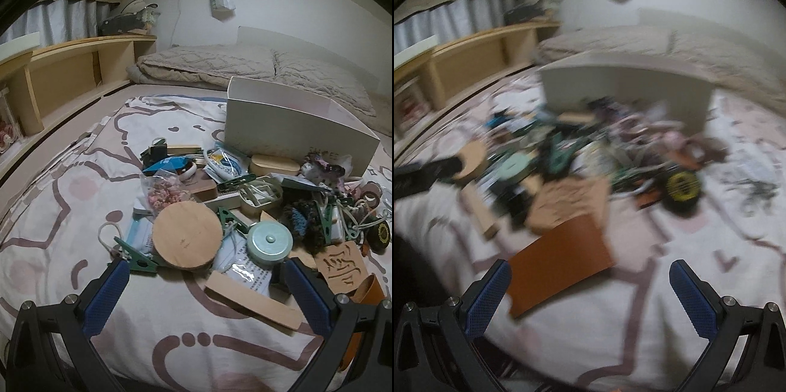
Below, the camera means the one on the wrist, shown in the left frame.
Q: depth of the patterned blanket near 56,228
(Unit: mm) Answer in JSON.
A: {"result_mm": 186}
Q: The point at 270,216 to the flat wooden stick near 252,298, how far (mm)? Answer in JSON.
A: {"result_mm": 108}
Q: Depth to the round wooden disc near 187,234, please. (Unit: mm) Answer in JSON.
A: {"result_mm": 167}
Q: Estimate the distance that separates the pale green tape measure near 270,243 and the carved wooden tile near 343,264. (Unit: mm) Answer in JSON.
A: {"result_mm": 96}
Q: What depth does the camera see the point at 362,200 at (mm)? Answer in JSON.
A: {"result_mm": 176}
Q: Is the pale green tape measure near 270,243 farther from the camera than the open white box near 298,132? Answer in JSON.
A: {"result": false}
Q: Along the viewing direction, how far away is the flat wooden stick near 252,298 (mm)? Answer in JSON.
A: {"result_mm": 138}
